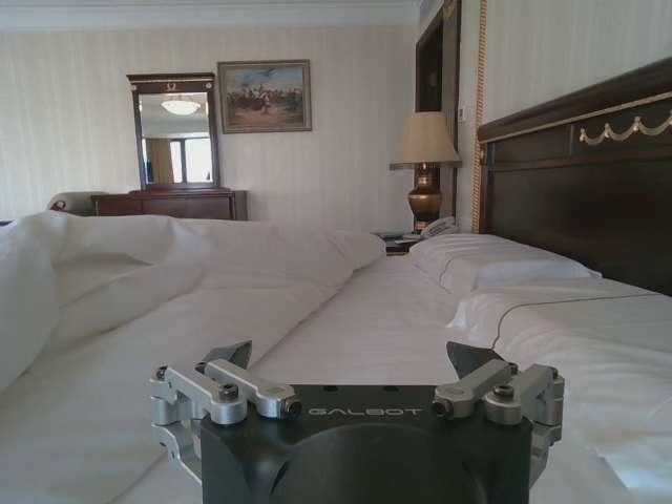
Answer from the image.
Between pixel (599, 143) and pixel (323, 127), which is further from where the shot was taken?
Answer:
pixel (323, 127)
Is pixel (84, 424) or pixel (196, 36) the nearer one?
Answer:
pixel (84, 424)
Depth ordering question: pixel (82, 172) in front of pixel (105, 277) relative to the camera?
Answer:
no
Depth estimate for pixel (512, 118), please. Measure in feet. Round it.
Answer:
5 ft
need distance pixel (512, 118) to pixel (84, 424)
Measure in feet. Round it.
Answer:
6 ft
